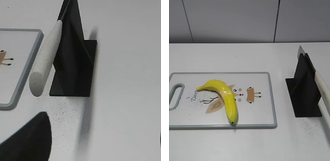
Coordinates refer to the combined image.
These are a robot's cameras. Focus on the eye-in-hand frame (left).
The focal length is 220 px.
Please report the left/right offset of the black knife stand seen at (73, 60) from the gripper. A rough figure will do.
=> 6 cm to the left to line up with the black knife stand seen at (73, 60).
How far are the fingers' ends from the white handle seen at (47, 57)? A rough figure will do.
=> About 18 cm straight-line.
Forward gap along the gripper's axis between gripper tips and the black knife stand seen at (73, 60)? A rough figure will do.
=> The black knife stand seen at (73, 60): 28 cm.
